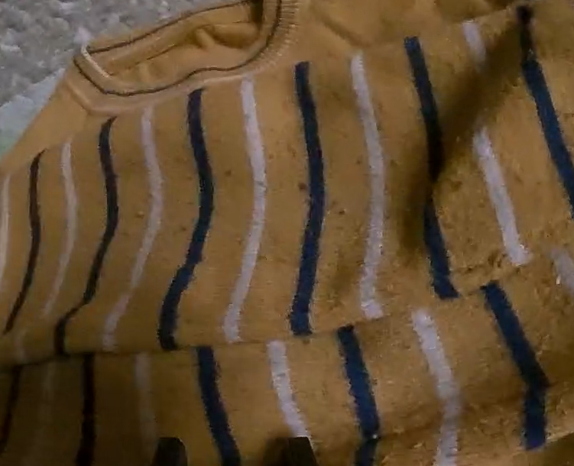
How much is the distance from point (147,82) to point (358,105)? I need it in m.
Approximately 0.147 m
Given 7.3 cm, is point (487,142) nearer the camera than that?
No
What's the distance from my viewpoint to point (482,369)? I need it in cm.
Approximately 10.7 cm
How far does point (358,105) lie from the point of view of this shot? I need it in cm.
Approximately 14.9 cm
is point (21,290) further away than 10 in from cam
No
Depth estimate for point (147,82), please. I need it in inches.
Approximately 9.7 in
